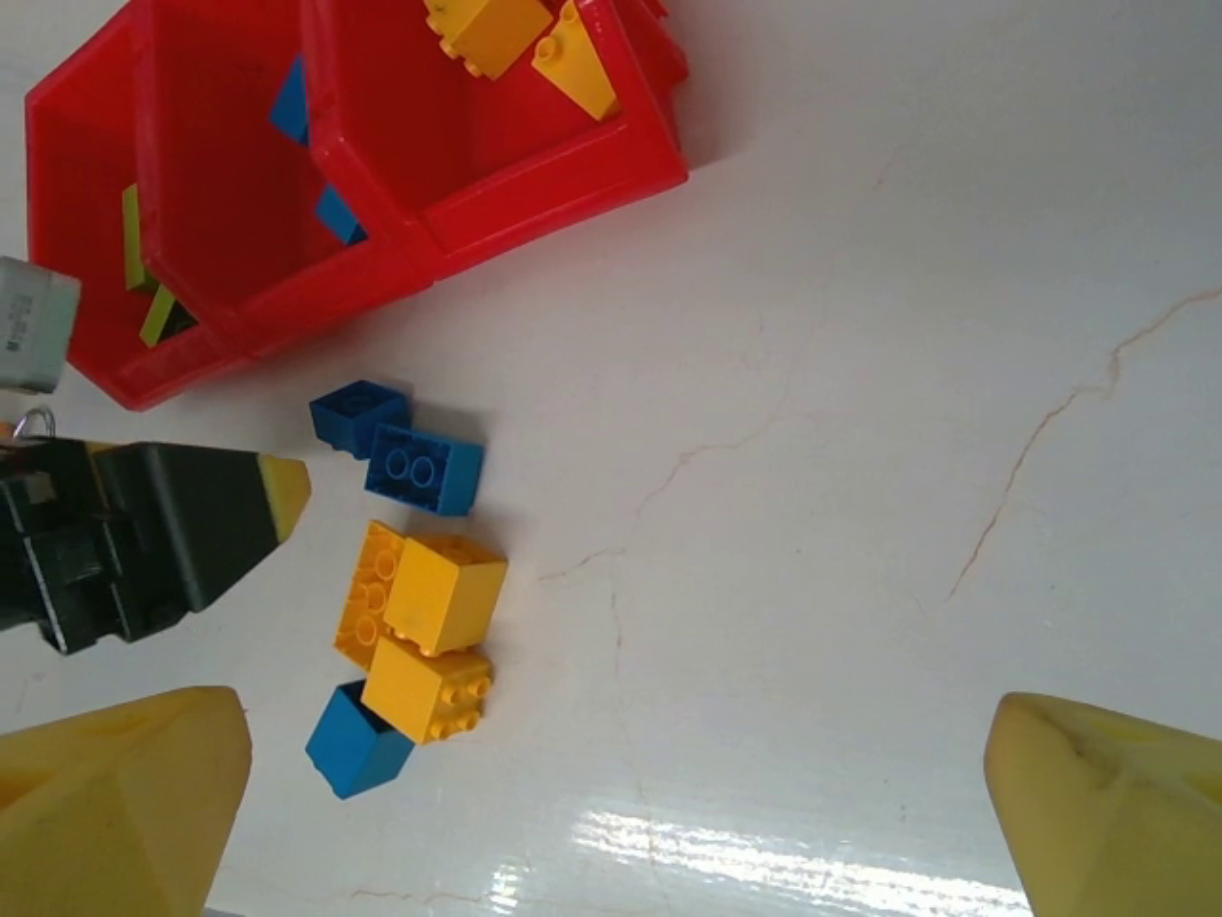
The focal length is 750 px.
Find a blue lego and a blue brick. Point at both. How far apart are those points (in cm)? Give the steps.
Blue lego: pixel (354, 749), depth ~ 32.1 cm
Blue brick: pixel (346, 415), depth ~ 34.0 cm
Gap in the image plane ~ 14.5 cm
Depth gap = 34.0 - 32.1 = 1.9 cm
Straight-line distance = sqrt(gap in the image plane**2 + depth gap**2) = sqrt(14.5**2 + 1.9**2) = 14.6 cm
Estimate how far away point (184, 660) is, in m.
0.443
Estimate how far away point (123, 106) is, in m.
0.414
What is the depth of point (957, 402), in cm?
23.7
